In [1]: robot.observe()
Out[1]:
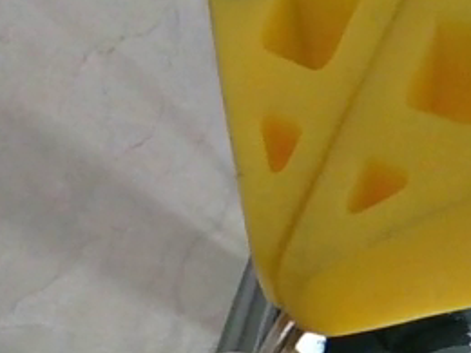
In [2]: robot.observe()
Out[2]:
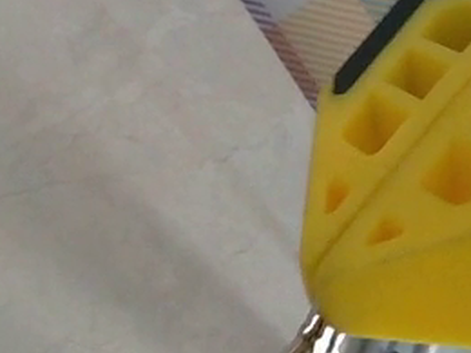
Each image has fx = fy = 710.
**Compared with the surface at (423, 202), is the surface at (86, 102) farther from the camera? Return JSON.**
{"value": true}

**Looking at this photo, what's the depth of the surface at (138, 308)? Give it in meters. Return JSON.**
{"value_m": 0.409}

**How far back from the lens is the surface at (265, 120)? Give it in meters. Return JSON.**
{"value_m": 0.612}

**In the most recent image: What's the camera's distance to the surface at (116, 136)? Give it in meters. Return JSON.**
{"value_m": 0.456}

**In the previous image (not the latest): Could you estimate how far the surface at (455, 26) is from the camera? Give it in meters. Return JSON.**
{"value_m": 0.073}

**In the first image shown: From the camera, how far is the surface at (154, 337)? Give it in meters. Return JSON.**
{"value_m": 0.414}

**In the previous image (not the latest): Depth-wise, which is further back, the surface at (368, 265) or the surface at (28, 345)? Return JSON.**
{"value": "surface at (28, 345)"}

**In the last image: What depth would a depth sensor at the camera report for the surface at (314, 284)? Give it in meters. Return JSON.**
{"value_m": 0.117}

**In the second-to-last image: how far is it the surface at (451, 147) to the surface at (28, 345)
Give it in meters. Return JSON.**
{"value_m": 0.317}

